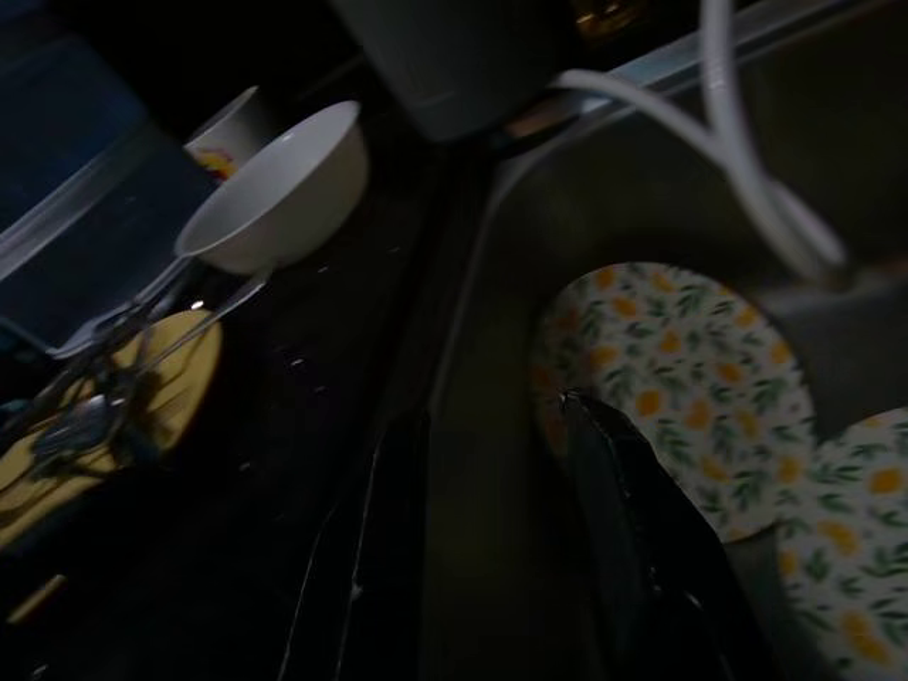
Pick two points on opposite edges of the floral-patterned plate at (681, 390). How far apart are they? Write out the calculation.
True size ≈ 17.5 cm
Edges: (541, 319), (807, 455)
Apparent size = sqrt((807 - 541)^2 + (455 - 319)^2) = 299 px
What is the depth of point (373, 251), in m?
0.33
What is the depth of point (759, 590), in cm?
30.7
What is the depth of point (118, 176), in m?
0.46
